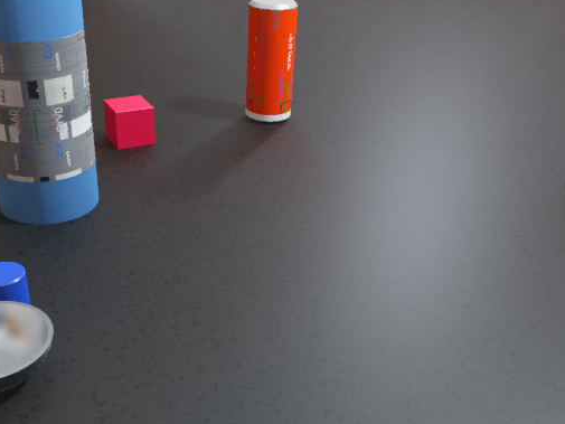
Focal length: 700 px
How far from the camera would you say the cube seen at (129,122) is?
Roughly 0.733 meters
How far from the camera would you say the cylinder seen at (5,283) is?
Roughly 0.460 meters
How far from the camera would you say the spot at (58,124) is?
Roughly 0.562 meters
